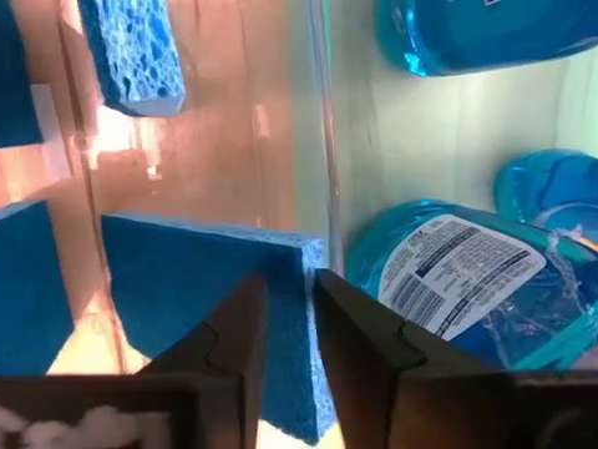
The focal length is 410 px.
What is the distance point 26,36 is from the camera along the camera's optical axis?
0.499ft

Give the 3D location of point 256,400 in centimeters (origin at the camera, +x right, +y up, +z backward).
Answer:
(-0.9, -3.5, -8.0)

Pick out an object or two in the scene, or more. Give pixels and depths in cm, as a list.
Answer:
- bottle (461, 299): 13.6 cm

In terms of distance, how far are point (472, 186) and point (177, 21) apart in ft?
0.531

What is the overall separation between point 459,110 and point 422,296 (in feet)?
0.336

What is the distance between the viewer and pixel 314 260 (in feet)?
0.340

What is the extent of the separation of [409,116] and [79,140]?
0.151 m

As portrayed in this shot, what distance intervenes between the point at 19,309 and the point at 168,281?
5.3cm

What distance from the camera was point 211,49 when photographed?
0.558 ft

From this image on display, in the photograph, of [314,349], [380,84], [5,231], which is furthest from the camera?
[380,84]

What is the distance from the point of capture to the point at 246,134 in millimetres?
182

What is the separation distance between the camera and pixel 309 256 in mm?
102

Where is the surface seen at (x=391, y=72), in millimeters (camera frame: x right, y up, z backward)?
(42, 70, -191)

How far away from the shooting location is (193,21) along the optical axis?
0.166 m

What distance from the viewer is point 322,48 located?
0.594 ft

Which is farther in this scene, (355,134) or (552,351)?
(355,134)

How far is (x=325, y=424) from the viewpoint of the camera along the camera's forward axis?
0.113m

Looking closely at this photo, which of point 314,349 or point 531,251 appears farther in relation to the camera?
point 531,251
